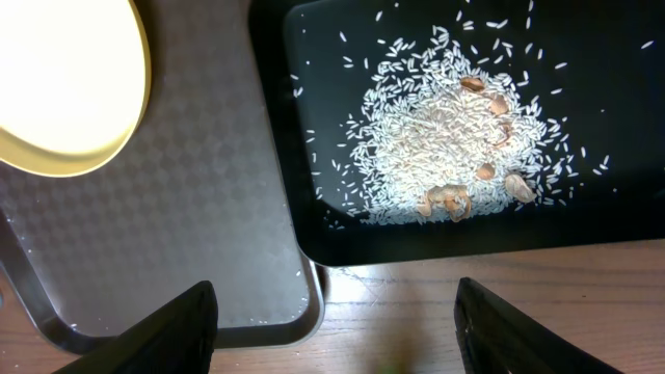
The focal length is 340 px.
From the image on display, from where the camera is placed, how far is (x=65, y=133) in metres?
0.277

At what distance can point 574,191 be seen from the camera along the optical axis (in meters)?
0.240

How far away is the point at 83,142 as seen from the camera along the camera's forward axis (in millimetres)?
277

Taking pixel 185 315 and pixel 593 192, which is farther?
pixel 593 192

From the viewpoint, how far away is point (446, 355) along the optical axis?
0.304m

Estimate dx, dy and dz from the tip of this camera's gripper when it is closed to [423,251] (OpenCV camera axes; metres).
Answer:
(0.068, 0.013, 0.148)

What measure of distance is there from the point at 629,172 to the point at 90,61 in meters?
0.401

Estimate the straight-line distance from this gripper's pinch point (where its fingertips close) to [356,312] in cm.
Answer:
22.3

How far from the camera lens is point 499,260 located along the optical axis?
0.875ft

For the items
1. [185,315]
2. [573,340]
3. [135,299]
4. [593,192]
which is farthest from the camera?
[135,299]

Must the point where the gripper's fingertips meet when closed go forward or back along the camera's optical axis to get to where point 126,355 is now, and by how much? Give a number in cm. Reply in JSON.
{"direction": "back", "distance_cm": 3.6}

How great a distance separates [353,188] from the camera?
0.261 m

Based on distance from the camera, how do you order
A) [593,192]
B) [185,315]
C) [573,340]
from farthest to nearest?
[573,340] > [593,192] > [185,315]

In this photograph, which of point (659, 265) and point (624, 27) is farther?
point (659, 265)

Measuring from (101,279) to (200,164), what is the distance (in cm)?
16.9

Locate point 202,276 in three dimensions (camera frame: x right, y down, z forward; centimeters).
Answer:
(-11.6, 8.4, 30.8)

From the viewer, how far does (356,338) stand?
0.311 meters

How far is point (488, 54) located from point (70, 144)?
0.331m

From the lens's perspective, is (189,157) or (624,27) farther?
(189,157)

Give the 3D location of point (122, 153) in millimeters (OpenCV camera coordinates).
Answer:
(-172, -27, 278)

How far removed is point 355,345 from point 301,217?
0.146 metres

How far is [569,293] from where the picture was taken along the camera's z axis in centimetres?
26.7

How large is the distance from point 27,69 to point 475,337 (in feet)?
1.158

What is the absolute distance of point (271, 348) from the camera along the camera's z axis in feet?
0.998

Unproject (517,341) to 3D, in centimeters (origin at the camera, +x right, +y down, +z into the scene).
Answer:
(3.5, 2.9, 6.2)

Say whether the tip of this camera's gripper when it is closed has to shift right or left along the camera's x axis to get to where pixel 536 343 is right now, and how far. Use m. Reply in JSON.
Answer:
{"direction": "right", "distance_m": 0.037}

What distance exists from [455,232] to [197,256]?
0.220 m
